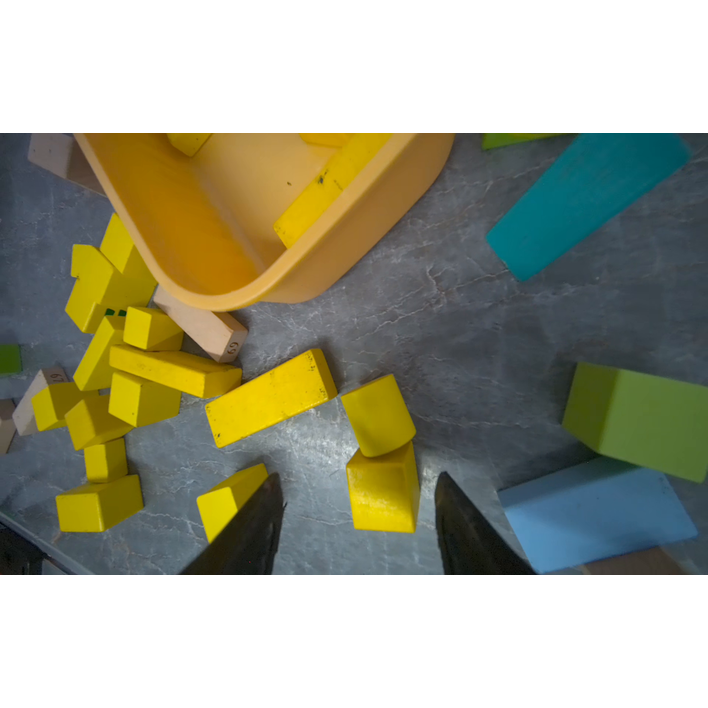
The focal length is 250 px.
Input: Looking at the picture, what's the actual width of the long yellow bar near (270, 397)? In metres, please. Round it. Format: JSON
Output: {"estimate_m": 0.03}
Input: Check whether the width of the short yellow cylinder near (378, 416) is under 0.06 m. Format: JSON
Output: {"estimate": true}
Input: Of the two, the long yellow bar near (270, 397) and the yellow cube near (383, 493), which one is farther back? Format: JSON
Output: {"estimate": "long yellow bar"}
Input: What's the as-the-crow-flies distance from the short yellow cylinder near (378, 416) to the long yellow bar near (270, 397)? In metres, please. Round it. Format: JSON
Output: {"estimate_m": 0.07}
